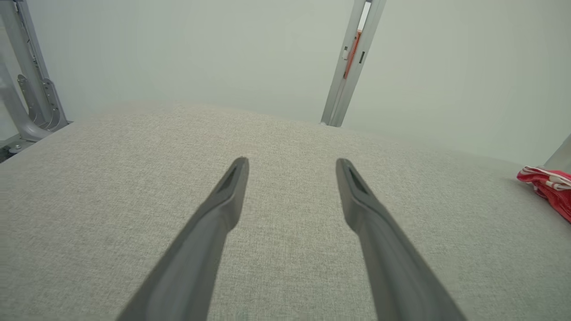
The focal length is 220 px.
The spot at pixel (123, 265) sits 17.2 centimeters from the camera.
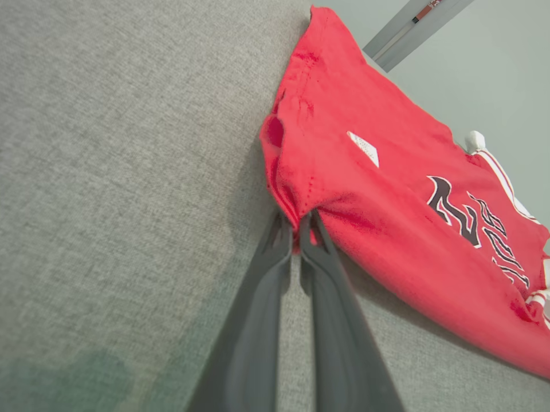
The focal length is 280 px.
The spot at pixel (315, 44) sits 20.5 centimeters from the camera.
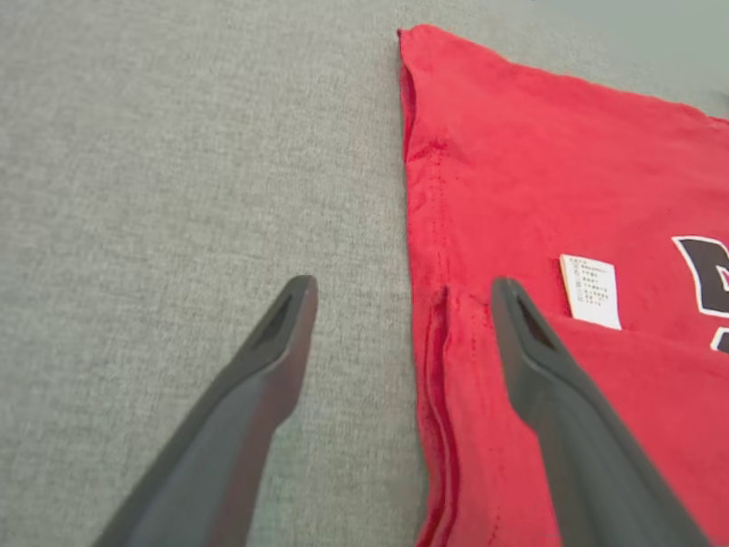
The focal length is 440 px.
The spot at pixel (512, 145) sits 21.6 centimeters from the camera.
